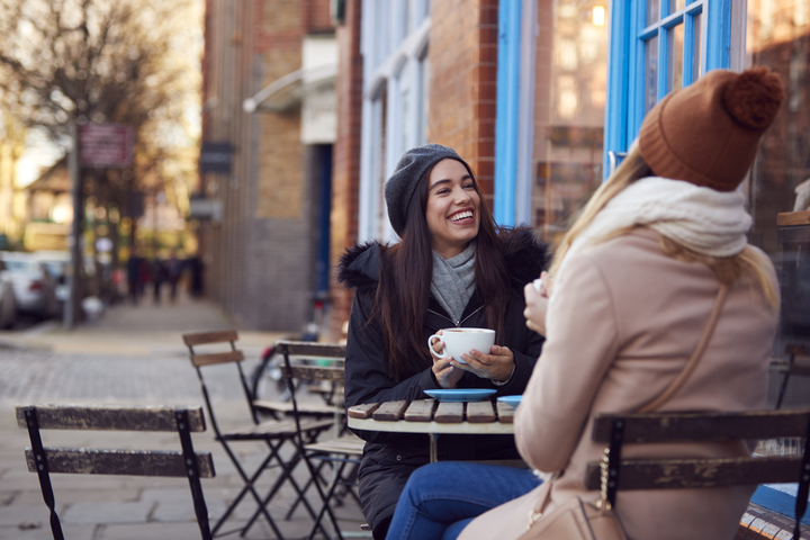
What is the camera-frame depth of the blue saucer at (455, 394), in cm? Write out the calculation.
Edges: (424, 392), (497, 391)
Real span across the line of sight ≈ 22.6 cm
Span in the image = √((497 - 424)² + (392 - 391)²) = 73 px
Focal length ≈ 850 px
Distance from the camera = focal length × real span / span in the image = 850 × 22.6 / 73 = 263.2 cm
